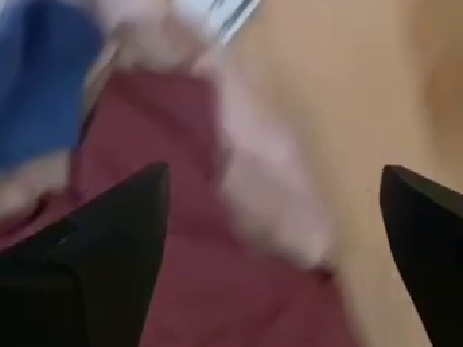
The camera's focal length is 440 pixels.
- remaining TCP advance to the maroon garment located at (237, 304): 0.073 m.
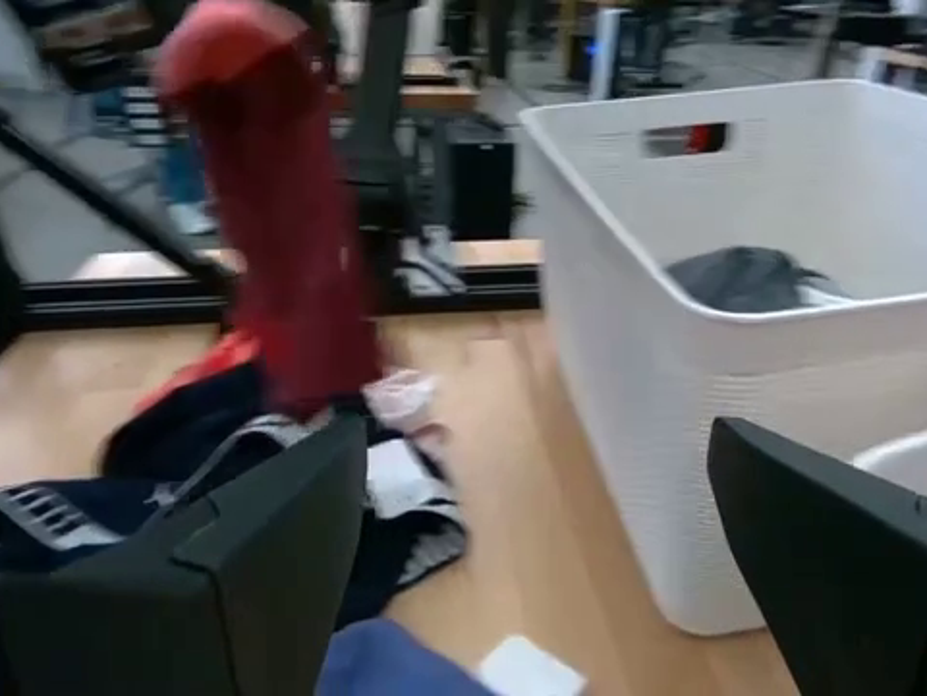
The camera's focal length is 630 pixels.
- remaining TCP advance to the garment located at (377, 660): 0.151 m.
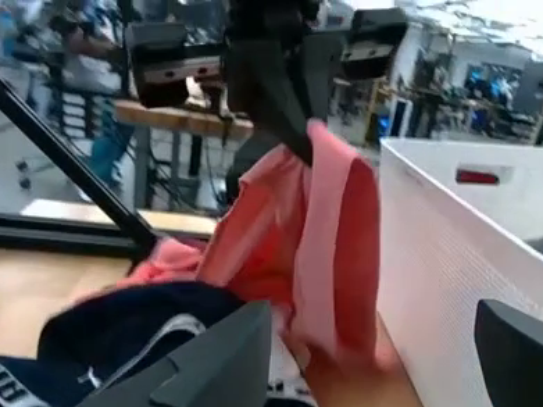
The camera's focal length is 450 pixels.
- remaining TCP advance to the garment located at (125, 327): 0.229 m.
